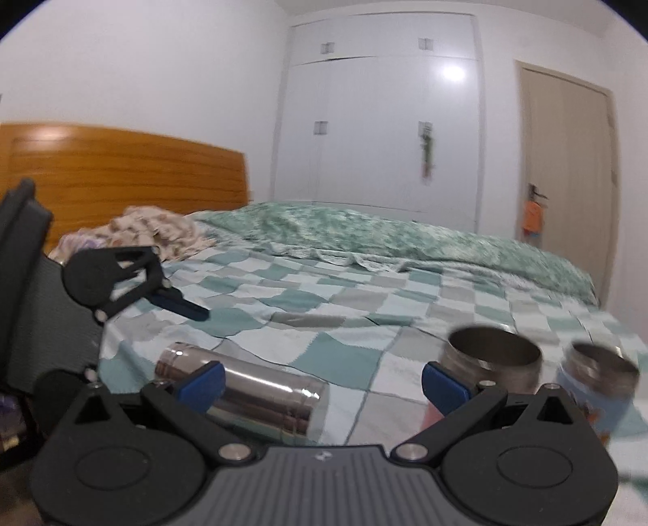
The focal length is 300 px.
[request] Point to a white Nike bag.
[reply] I don't see the white Nike bag anywhere in the frame.
[request] Which is farther away in this picture, the wooden headboard at 122,177 or the point at 474,202?
[reply] The point at 474,202 is deeper.
[request] What is the depth value of the point at 399,353? Answer in millimeters.
[reply] I'd estimate 414 mm.
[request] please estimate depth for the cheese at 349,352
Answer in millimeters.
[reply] I can't spot any cheese.
[request] How far away does the point at 546,341 sit from the point where this was shot? Answer in millimeters.
[reply] Roughly 468 mm from the viewpoint.
[request] The green quilt at 405,242 and the point at 564,148: which is further from the camera?
[reply] The point at 564,148 lies farther out.
[request] dist the point at 486,321 to the steel cup at 260,393? Answer in millimeters.
[reply] I get 538 mm.
